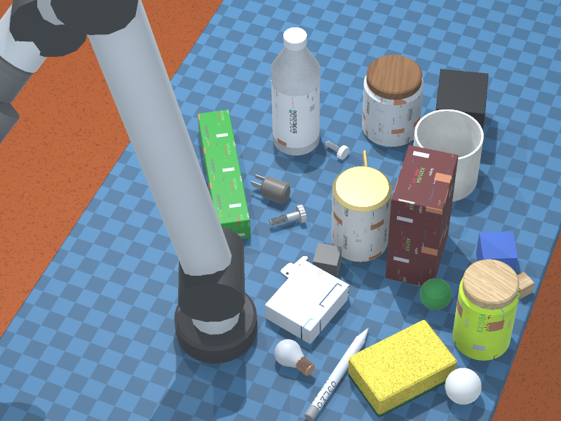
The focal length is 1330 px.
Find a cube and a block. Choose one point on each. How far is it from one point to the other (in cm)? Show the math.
Cube: pixel (497, 248), depth ≈ 167.2 cm
Block: pixel (328, 258), depth ≈ 168.1 cm
Offset in the image plane ≈ 21.2 cm
Depth offset = 168.1 − 167.2 = 0.9 cm
Total distance = √(offset in the image plane² + depth offset²) = √(21.2² + 0.9²) = 21.2 cm
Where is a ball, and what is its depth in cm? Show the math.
Location: (435, 294)
Opposite edges: (424, 282), (447, 305)
Apparent size = √((447 − 424)² + (305 − 282)²) = 33 px
Physical size ≈ 3.9 cm
Depth = focal length × physical size / apparent size = 1330 × 3.9 / 33 = 157.2 cm
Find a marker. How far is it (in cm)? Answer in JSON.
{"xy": [334, 377], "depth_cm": 159.0}
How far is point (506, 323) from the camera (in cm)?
156.1
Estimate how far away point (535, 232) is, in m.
1.741
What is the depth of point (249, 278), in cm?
170.1
